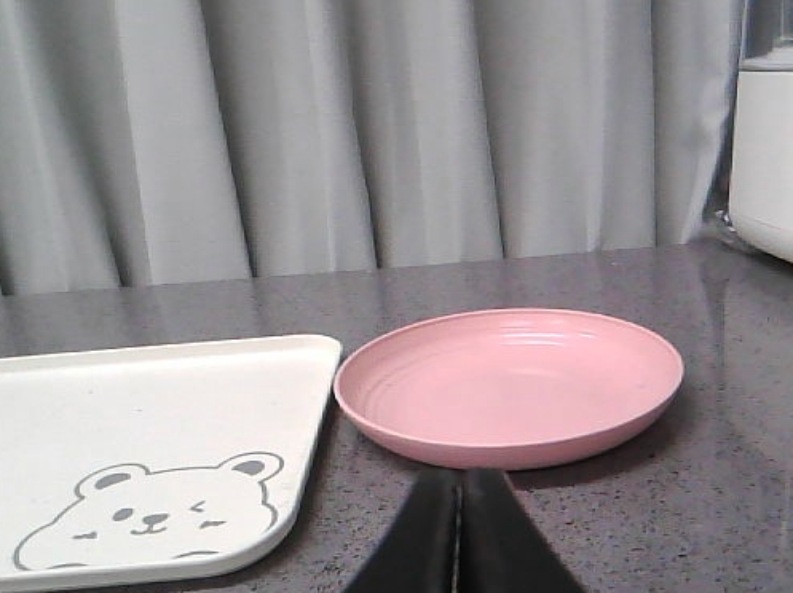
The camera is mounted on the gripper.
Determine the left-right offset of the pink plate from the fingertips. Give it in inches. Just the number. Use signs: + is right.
1.4
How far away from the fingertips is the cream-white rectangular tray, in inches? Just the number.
14.0
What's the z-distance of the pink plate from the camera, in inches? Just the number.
18.9
